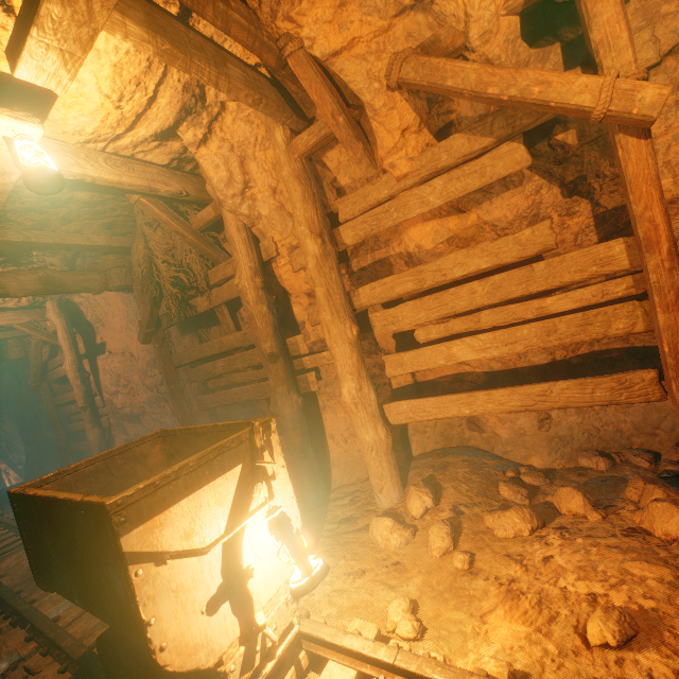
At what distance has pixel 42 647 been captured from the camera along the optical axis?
2.78 metres

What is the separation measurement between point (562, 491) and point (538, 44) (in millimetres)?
3647

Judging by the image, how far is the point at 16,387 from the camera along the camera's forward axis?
12.6 m

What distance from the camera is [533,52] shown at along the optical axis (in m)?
2.70

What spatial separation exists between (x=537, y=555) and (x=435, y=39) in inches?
157

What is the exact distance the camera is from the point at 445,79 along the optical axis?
2.58 metres

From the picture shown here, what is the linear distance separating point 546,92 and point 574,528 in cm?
313

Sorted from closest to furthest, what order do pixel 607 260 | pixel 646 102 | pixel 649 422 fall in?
1. pixel 646 102
2. pixel 607 260
3. pixel 649 422

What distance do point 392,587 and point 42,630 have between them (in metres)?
2.96

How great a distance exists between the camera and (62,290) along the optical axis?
5051 mm

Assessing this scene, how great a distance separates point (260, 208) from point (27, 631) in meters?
4.71

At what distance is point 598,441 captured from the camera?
11.4 feet

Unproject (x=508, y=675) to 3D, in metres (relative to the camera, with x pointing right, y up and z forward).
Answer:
(0.84, -1.67, 1.69)

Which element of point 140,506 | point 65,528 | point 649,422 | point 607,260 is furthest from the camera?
point 649,422

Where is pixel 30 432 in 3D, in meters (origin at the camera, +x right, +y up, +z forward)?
(-10.70, -3.21, 11.75)

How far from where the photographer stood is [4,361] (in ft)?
29.6

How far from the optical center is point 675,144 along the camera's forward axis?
2.58 meters

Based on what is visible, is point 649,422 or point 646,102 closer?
point 646,102

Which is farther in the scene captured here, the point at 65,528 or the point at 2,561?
the point at 2,561

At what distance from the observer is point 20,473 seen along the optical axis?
14.2m

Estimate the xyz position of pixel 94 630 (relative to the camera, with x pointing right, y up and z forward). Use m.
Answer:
(-2.08, -2.47, 2.88)

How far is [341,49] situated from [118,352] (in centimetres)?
786

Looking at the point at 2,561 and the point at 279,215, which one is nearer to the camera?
the point at 279,215
